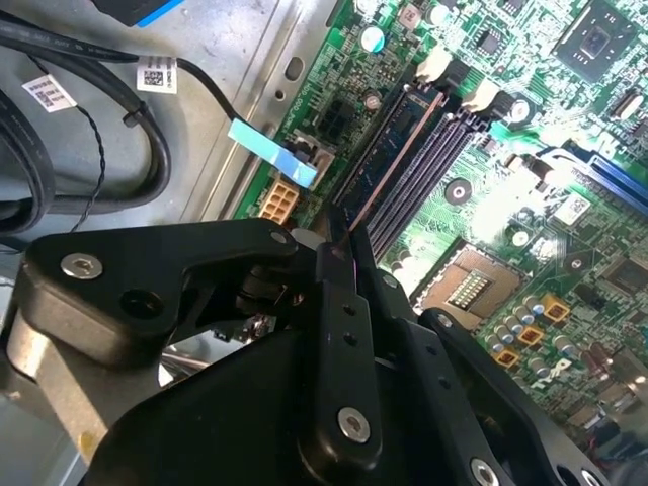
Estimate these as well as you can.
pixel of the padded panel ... Not visible.
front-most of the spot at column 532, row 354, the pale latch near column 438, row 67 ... The pale latch near column 438, row 67.
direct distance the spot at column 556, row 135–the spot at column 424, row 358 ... 12.8cm.
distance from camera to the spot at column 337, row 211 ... 15.6cm.
